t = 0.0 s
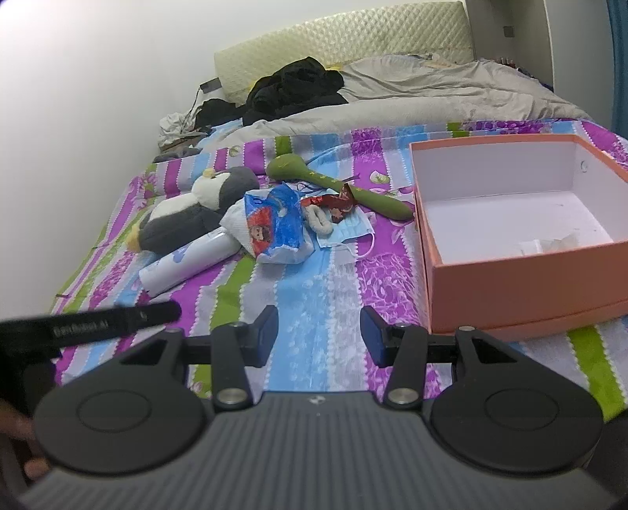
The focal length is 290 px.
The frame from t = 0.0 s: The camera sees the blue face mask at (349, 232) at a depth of 48.9 centimeters.
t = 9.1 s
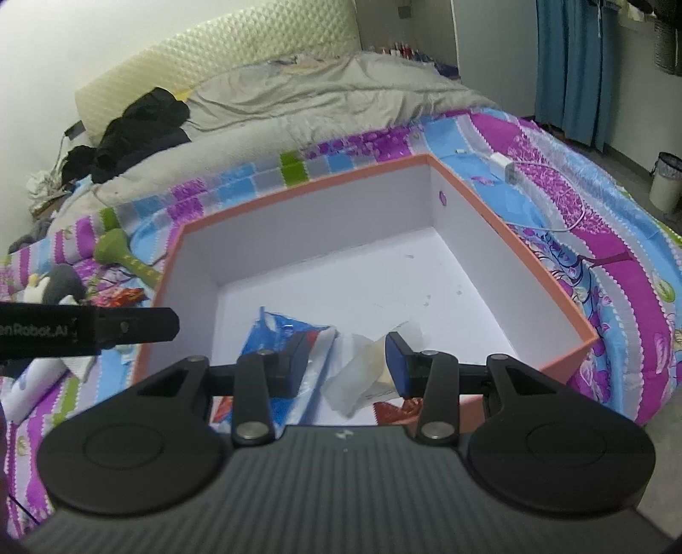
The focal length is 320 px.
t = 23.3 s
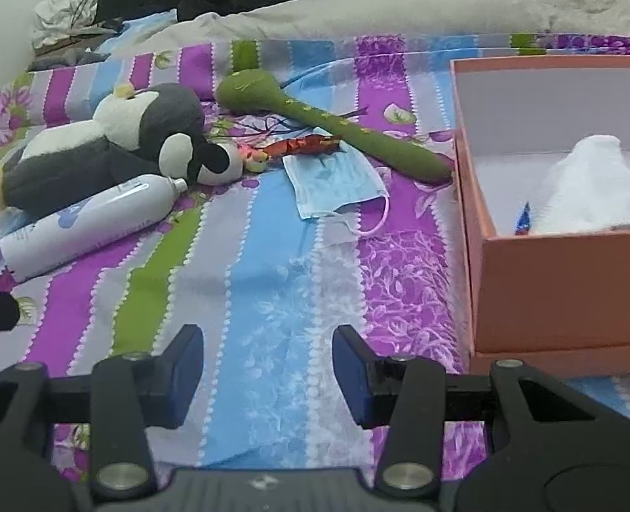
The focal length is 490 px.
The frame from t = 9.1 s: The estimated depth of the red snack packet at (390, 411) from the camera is 23.5 centimeters.
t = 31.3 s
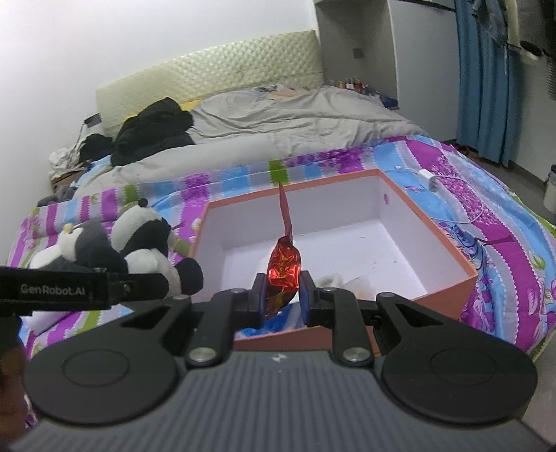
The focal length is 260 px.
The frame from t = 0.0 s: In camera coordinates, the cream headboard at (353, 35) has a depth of 157.2 centimeters.
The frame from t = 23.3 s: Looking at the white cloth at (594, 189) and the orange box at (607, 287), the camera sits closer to the orange box.
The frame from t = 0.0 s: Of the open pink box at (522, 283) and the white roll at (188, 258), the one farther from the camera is the white roll.
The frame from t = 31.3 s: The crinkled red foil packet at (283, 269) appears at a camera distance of 15.3 centimeters.
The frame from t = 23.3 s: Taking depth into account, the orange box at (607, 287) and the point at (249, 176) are 43.5 centimeters apart.
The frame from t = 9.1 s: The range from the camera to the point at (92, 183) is 91.3 centimeters.
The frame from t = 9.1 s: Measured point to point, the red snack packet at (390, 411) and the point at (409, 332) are 9.0 centimeters apart.
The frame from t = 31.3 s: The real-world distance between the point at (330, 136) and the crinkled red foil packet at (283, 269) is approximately 77.6 centimeters.
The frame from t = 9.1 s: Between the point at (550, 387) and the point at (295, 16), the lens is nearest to the point at (550, 387).
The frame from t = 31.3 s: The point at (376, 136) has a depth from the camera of 80.1 centimeters.
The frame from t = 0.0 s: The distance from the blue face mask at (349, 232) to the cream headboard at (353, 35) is 175.9 centimeters.
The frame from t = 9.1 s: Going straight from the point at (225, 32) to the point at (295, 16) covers 41.5 centimeters.
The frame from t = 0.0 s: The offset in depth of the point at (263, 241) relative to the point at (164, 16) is -105.8 centimeters.
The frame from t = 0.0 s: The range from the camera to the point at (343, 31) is 156.4 centimeters.
